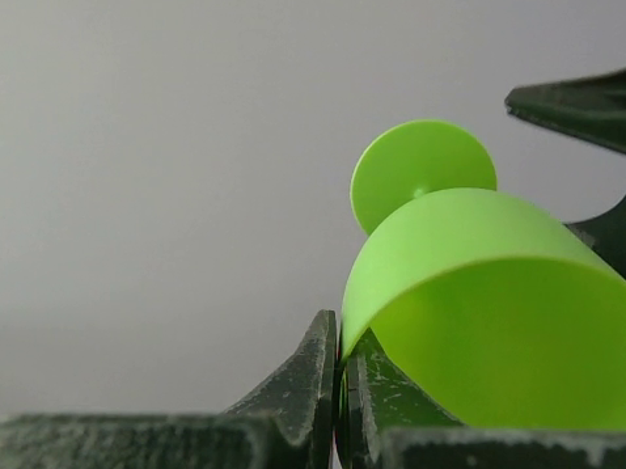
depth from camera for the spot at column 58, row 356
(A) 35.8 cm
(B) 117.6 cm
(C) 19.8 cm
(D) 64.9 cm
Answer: (D) 64.9 cm
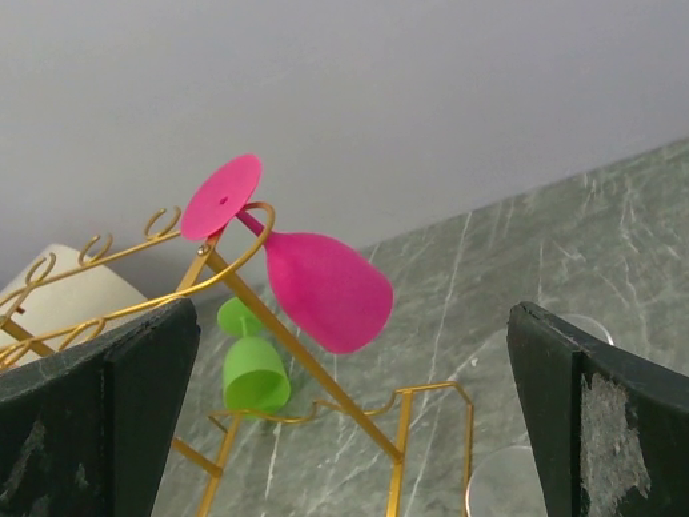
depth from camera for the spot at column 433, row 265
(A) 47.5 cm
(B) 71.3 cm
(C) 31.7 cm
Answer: (B) 71.3 cm
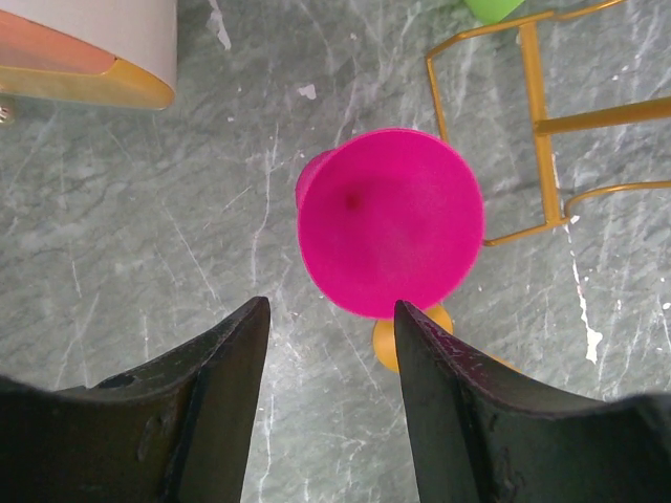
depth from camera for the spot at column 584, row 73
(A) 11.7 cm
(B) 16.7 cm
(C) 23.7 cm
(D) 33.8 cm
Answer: (D) 33.8 cm
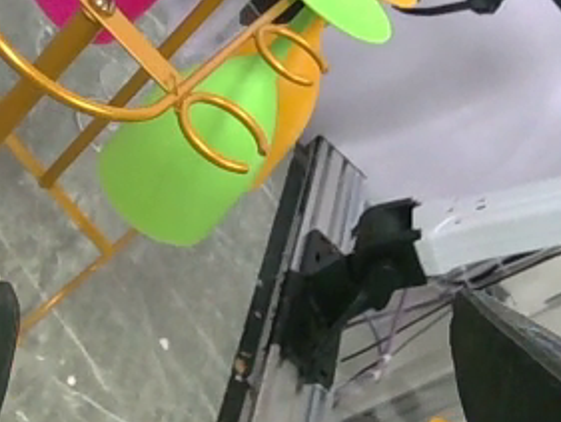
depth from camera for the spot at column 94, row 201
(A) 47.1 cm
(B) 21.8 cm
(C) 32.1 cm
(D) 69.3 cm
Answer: (D) 69.3 cm
